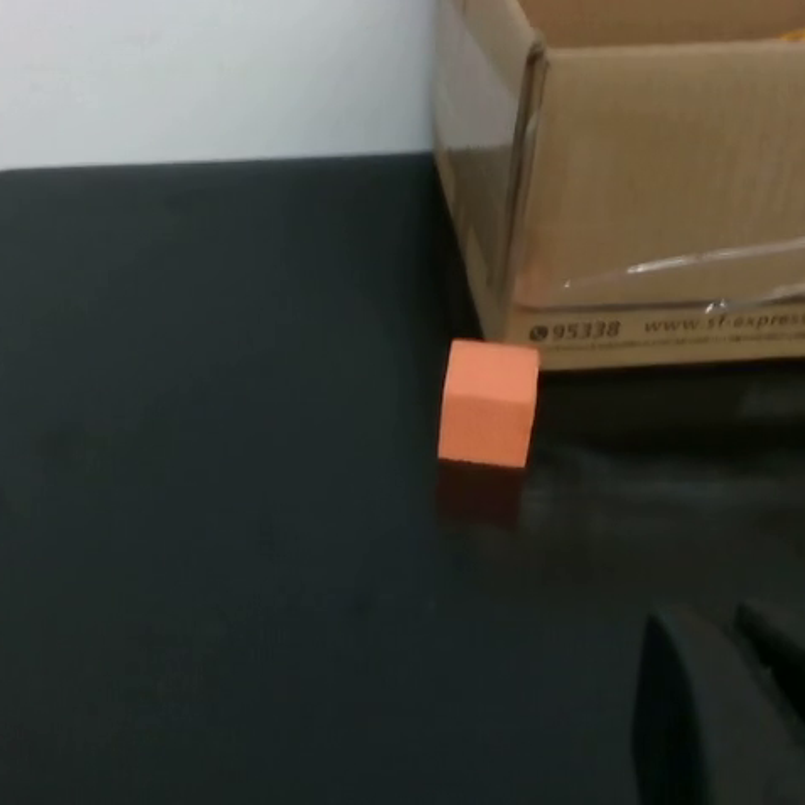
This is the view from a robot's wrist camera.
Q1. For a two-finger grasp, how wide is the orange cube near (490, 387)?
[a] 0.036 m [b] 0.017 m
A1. [a] 0.036 m

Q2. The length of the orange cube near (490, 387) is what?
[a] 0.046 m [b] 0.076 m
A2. [b] 0.076 m

